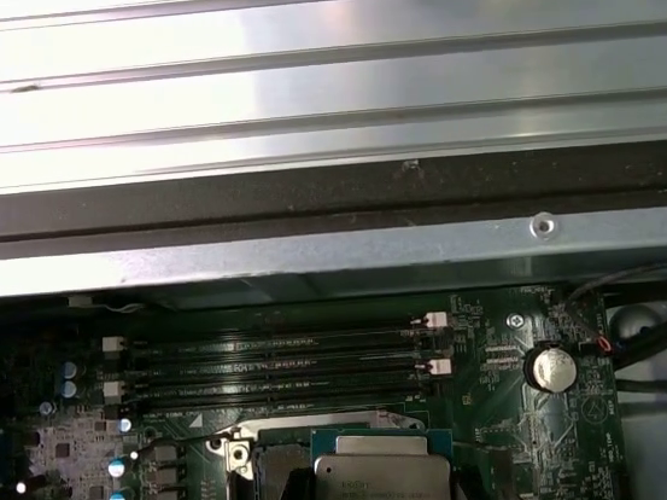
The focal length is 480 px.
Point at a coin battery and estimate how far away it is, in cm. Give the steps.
Position in the image: (551, 370)
Endpoints: (525, 370), (577, 370)
Size in pixels = 577 - 525 = 52 px
Physical size ≈ 2.3 cm
Depth = focal length · physical size / size in pixels = 480 · 2.3 / 52 = 21.2 cm
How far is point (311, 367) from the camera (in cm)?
22.8
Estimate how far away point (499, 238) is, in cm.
8.2
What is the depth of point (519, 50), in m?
0.27
